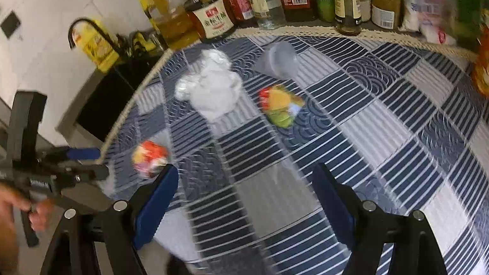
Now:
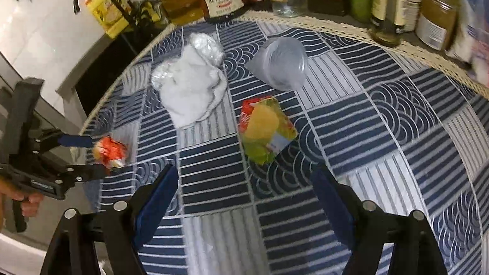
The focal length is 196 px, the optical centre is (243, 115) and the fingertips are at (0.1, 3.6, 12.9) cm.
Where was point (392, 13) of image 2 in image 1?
[350, 11]
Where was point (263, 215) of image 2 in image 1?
[298, 160]
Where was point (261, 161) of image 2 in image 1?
[285, 124]
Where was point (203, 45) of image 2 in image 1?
[216, 57]
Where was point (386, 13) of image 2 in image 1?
[345, 12]
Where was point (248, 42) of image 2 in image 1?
[246, 52]
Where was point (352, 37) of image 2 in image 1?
[324, 34]
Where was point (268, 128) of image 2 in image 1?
[285, 101]
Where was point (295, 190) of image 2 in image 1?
[315, 138]
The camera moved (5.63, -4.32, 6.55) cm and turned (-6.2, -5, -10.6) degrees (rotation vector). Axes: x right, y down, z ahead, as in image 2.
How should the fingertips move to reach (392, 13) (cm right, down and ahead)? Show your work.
In image 1: (350, 11)
Lens distortion: too large to triangulate
Depth by eye ≈ 16.4 cm
Right of the camera ≈ 18.5 cm
Down from the camera ≈ -12.7 cm
Offset = (right, down, depth) − fingertips = (18.5, -12.7, 16.4) − (0.1, 3.6, 12.9) = (18.4, -16.3, 3.5) cm
Would the fingertips close on that exact spot? no
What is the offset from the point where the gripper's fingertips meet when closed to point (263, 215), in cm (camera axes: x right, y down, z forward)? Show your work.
In image 1: (298, 160)
Lens distortion: too large to triangulate
Depth by eye ≈ 15.1 cm
Right of the camera ≈ 1.7 cm
Down from the camera ≈ 8.4 cm
Offset = (right, down, depth) − fingertips = (1.7, 8.4, 15.1) − (0.1, 3.6, 12.9) = (1.6, 4.8, 2.2) cm
Would the fingertips close on that exact spot? no
